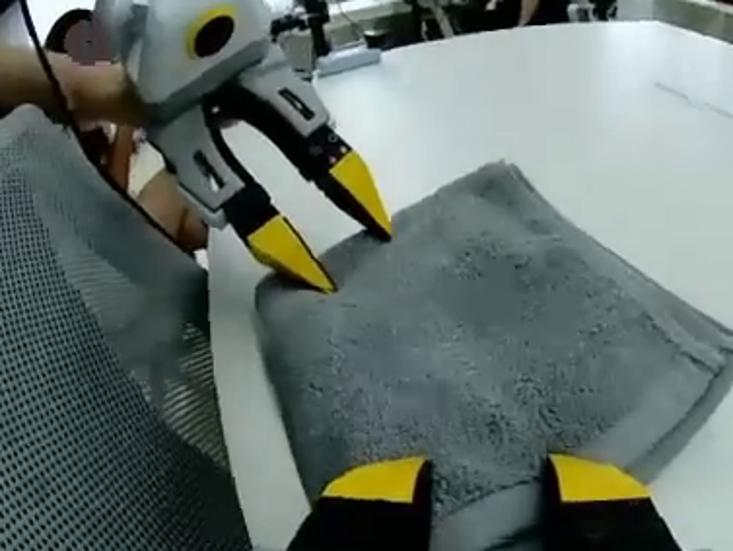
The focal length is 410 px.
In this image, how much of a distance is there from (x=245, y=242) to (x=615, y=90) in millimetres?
463

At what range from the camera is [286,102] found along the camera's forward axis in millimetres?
212

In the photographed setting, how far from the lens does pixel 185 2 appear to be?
138 millimetres

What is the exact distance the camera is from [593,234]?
0.226 metres

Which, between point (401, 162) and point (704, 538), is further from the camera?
point (401, 162)

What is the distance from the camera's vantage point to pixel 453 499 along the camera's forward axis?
10.9 cm

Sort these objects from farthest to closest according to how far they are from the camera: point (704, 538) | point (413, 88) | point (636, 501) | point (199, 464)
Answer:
point (413, 88) > point (199, 464) > point (704, 538) > point (636, 501)

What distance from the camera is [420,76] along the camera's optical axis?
551 mm

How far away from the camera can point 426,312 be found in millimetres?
179

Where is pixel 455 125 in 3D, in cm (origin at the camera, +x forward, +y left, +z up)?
(38.8, -8.5, 15.2)

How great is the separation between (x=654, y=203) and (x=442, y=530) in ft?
0.845

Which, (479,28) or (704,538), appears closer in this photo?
(704,538)

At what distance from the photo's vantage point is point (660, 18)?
202.0 centimetres

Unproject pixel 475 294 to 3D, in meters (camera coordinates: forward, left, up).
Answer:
(0.178, -0.048, -0.009)

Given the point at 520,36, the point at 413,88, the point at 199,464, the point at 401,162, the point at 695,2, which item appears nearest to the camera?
the point at 199,464

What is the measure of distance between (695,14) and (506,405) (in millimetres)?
3391

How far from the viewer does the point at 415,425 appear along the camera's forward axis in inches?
5.41

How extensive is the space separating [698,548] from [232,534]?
19.8 centimetres

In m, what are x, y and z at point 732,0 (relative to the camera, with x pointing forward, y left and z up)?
(1.748, -2.749, 2.354)

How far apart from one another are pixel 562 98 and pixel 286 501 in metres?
0.464

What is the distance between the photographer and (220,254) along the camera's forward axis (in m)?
0.316

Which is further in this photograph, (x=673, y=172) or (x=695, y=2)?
(x=695, y=2)

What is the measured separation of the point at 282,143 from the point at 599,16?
350.3cm
